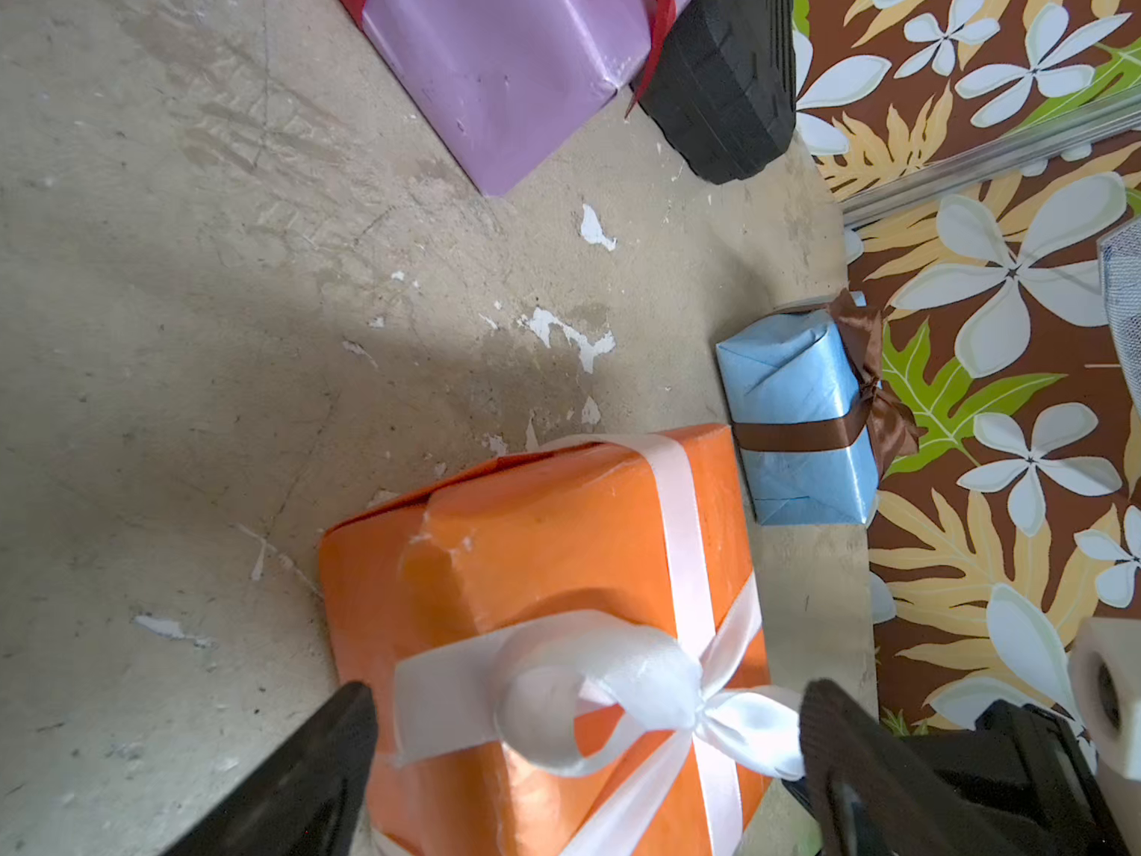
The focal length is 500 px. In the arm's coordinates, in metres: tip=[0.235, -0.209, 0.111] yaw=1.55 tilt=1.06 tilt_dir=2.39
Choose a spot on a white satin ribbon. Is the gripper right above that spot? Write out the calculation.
White satin ribbon: at (507, 685)
Spot straight below the gripper: (560, 702)
Error right in the picture ≈ -0.007 m
Error up in the picture ≈ 0.003 m
Picture right, in the arm's axes = (cos(yaw), sin(yaw)) = (cos(1.55), sin(1.55)) = (0.021, 1.000)
Picture up, in the arm's axes = (-sin(yaw), cos(yaw)) = (-1.000, 0.021)
Move = error right × picture right + error up × picture up = -0.007 × (0.021, 1.000) + 0.003 × (-1.000, 0.021) = (-0.003, -0.007) m
New position = tip + move = (0.235, -0.209) + (-0.003, -0.007) = (0.232, -0.216) m
Length of the move = √((-0.003)² + (-0.007)²) = 0.008 m
Lined up (within 0.02 m)? 0.008 < 0.02, so yes
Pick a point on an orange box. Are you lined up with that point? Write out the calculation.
Orange box: at (537, 535)
Spot straight below the gripper: (560, 702)
Error right in the picture ≈ 0.004 m
Error up in the picture ≈ 0.031 m
Picture right, in the arm's axes = (cos(yaw), sin(yaw)) = (cos(1.55), sin(1.55)) = (0.021, 1.000)
Picture up, in the arm's axes = (-sin(yaw), cos(yaw)) = (-1.000, 0.021)
Move = error right × picture right + error up × picture up = 0.004 × (0.021, 1.000) + 0.031 × (-1.000, 0.021) = (-0.031, 0.005) m
New position = tip + move = (0.235, -0.209) + (-0.031, 0.005) = (0.204, -0.204) m
Length of the move = √((-0.031)² + 0.005²) = 0.031 m
Lined up (within 0.02 m)? 0.031 ≥ 0.02, so no
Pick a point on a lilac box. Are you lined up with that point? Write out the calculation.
Lilac box: at (507, 60)
Spot straight below the gripper: (560, 702)
Error right in the picture ≈ 0.007 m, ignoring height (the point only appears left of the landing spot because of the viewpoint)
Error up in the picture ≈ 0.180 m
Picture right, in the arm's axes = (cos(yaw), sin(yaw)) = (cos(1.55), sin(1.55)) = (0.021, 1.000)
Picture up, in the arm's axes = (-sin(yaw), cos(yaw)) = (-1.000, 0.021)
Move = error right × picture right + error up × picture up = 0.007 × (0.021, 1.000) + 0.180 × (-1.000, 0.021) = (-0.180, 0.011) m
New position = tip + move = (0.235, -0.209) + (-0.180, 0.011) = (0.055, -0.198) m
Length of the move = √((-0.180)² + 0.011²) = 0.180 m
Lined up (within 0.02 m)? 0.180 ≥ 0.02, so no
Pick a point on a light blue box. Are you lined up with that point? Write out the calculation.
Light blue box: at (786, 370)
Spot straight below the gripper: (560, 702)
Error right in the picture ≈ 0.244 m
Error up in the picture ≈ 0.138 m
Picture right, in the arm's axes = (cos(yaw), sin(yaw)) = (cos(1.55), sin(1.55)) = (0.021, 1.000)
Picture up, in the arm's axes = (-sin(yaw), cos(yaw)) = (-1.000, 0.021)
Move = error right × picture right + error up × picture up = 0.244 × (0.021, 1.000) + 0.138 × (-1.000, 0.021) = (-0.133, 0.247) m
New position = tip + move = (0.235, -0.209) + (-0.133, 0.247) = (0.102, 0.038) m
Length of the move = √((-0.133)² + 0.247²) = 0.281 m
Lined up (within 0.02 m)? 0.281 ≥ 0.02, so no
